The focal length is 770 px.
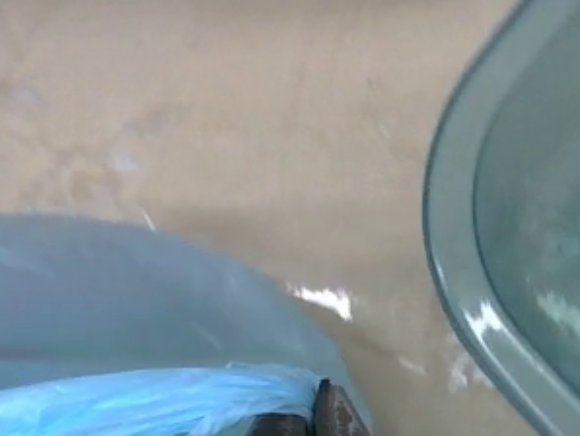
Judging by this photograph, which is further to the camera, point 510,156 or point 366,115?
point 366,115

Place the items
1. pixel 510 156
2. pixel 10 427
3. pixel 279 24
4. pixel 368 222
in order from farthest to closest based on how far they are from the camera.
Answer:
pixel 279 24 > pixel 368 222 > pixel 510 156 > pixel 10 427

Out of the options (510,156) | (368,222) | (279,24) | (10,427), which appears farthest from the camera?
(279,24)

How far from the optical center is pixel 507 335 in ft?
0.707

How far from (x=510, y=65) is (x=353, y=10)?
0.128m

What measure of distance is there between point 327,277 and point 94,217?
0.400ft

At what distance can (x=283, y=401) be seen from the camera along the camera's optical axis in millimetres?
131

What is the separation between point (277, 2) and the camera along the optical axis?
36.5cm

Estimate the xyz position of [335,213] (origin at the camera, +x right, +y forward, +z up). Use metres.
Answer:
(0.020, 0.328, 0.002)

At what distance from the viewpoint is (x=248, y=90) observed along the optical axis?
0.359 meters

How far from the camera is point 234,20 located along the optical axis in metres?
0.371

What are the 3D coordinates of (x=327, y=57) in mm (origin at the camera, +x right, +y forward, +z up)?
(17, 348, 70)

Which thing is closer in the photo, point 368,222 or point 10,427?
point 10,427

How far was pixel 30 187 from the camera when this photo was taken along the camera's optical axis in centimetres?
38.8

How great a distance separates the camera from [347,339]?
31.1 cm

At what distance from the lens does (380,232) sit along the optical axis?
0.319 meters

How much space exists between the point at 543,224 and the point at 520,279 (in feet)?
0.076

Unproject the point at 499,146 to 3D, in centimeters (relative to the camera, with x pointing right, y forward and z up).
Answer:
(6.6, 24.3, 2.2)

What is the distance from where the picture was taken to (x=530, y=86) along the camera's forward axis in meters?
0.245

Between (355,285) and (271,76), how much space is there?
10.5 cm

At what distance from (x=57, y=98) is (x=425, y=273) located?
0.209 metres

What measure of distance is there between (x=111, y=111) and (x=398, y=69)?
0.141m

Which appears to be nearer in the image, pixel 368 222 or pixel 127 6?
pixel 368 222
